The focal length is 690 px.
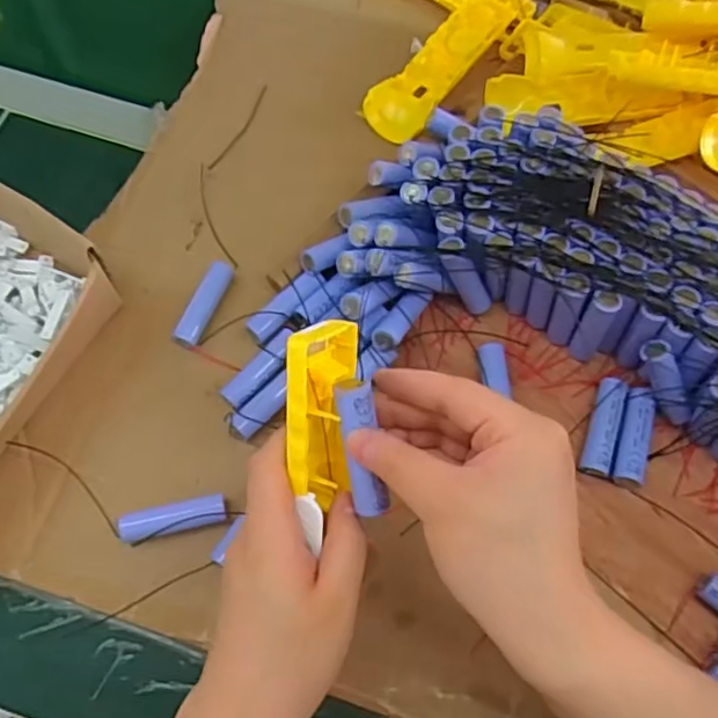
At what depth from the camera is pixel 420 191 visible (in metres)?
0.463

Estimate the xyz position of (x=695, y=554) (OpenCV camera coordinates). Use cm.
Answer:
(20.8, 12.1, 42.8)

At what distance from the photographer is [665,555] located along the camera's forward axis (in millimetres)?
432

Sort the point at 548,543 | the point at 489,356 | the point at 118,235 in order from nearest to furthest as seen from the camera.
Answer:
1. the point at 548,543
2. the point at 489,356
3. the point at 118,235

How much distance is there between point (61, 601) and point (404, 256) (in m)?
0.309

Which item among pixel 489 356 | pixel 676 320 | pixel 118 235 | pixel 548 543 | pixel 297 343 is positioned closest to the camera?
pixel 548 543

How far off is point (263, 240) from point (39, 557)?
27.2cm

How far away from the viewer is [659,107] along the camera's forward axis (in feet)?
1.744

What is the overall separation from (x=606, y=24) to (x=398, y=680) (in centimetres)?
54.6

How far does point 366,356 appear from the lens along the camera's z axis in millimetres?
464

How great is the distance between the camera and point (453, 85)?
56.6 cm

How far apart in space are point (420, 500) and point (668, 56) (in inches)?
15.64

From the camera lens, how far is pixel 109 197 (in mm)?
547

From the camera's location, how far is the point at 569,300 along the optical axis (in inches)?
17.33

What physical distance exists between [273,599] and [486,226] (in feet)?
0.874

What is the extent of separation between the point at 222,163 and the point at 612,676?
445 mm

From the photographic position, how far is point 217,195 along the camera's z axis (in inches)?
21.23

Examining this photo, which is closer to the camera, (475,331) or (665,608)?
(665,608)

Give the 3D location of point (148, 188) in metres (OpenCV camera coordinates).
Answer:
(-0.164, -0.134, 0.536)

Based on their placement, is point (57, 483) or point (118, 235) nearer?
point (57, 483)

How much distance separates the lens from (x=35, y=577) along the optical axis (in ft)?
1.437

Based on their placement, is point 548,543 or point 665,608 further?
point 665,608

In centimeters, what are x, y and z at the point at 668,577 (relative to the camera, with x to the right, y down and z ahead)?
(19.2, 13.5, 42.8)
